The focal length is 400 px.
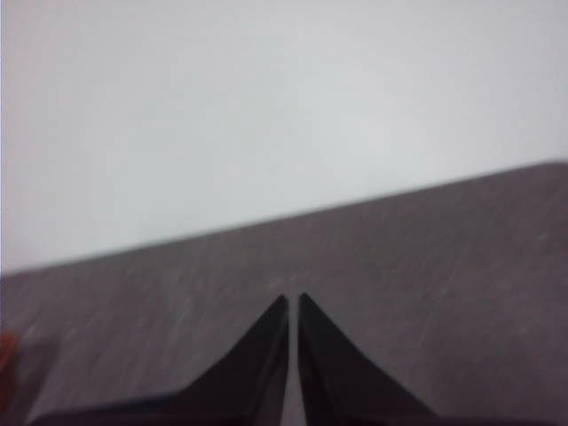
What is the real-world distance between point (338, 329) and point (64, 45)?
0.695 meters

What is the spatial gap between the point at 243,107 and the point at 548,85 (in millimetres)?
521

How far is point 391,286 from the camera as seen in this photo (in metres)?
0.557

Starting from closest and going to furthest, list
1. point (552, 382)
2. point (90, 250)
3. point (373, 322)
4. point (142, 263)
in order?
point (552, 382), point (373, 322), point (142, 263), point (90, 250)

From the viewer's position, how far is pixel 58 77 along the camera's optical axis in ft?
2.102

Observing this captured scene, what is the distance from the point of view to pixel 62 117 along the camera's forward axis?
672 mm

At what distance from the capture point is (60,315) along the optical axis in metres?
0.657

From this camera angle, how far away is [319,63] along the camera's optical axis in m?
0.650

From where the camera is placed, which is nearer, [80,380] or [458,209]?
[80,380]

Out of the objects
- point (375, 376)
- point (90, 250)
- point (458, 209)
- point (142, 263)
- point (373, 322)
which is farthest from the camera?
point (90, 250)

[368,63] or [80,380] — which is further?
[368,63]

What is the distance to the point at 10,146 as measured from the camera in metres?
0.691

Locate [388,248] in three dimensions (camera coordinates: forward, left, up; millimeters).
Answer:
(634, -154, -57)

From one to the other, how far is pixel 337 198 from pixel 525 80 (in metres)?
0.376

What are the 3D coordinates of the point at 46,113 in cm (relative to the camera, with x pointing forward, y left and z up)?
(66.6, 40.5, 16.4)

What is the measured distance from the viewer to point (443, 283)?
1.772 feet

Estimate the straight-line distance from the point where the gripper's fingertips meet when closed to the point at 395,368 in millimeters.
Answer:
367

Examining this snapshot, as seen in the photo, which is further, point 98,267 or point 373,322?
point 98,267

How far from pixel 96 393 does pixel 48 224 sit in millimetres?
403

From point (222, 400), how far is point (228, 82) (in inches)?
25.29

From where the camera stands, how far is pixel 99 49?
624 millimetres

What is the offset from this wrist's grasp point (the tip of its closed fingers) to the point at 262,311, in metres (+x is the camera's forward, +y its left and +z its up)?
(0.443, 0.042, -0.112)

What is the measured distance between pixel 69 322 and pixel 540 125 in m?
0.866

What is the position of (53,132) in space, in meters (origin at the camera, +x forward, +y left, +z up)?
(0.683, 0.403, 0.135)

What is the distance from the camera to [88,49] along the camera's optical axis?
62.3cm

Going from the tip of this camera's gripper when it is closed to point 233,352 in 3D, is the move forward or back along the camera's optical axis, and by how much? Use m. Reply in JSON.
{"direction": "back", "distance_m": 0.036}

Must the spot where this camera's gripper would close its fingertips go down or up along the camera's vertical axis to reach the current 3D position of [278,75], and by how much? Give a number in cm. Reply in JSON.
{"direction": "up", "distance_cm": 25.2}
